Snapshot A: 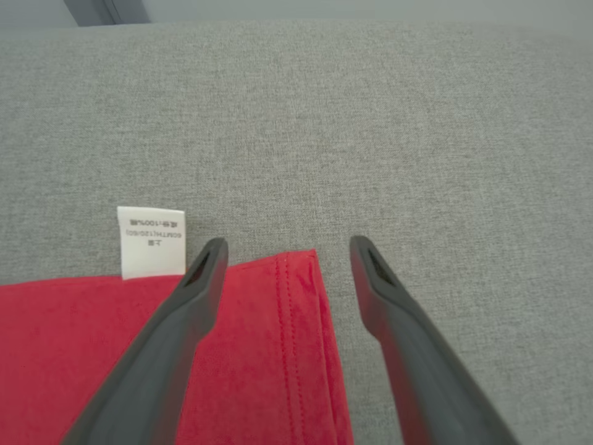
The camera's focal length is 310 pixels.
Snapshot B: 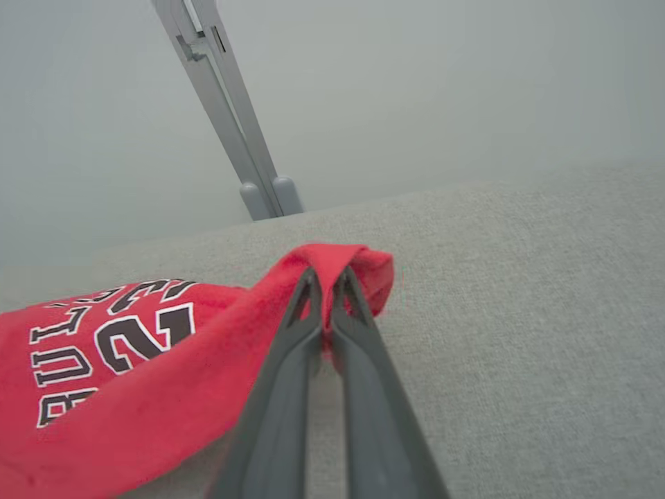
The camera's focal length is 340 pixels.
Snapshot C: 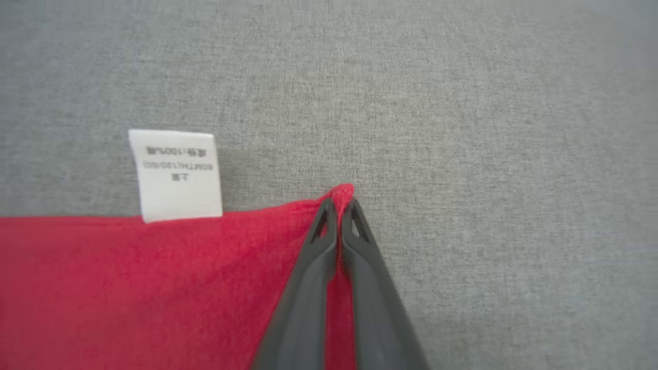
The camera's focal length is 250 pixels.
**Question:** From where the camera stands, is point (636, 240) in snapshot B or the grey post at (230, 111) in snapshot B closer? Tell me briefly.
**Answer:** That would be point (636, 240) in snapshot B.

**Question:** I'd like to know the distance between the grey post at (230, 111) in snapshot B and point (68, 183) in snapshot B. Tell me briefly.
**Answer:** Looks like 36.5 centimeters.

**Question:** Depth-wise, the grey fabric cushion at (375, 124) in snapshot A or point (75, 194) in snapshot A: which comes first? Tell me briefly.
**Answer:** Point (75, 194) in snapshot A is closest.

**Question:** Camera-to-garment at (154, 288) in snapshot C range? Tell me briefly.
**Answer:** 8.5 centimeters, roughly.

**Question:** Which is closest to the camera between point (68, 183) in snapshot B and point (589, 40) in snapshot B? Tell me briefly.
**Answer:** Point (589, 40) in snapshot B, it seems.

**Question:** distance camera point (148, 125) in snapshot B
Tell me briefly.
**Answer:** Around 55.4 centimeters.

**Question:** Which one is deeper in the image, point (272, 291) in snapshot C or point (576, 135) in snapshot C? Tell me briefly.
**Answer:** Point (576, 135) in snapshot C is more distant.

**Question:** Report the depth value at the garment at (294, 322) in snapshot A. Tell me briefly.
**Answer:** The depth is 13.2 centimeters.

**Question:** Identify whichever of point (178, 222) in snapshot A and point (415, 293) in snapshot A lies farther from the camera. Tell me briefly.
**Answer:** I'd go with point (415, 293) in snapshot A.

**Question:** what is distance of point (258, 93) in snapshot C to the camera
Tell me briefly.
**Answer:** Somewhere near 11.5 centimeters.

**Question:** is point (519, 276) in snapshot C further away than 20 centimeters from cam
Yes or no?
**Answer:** No

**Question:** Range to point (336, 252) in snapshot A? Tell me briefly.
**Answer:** I'd estimate 15.1 centimeters.

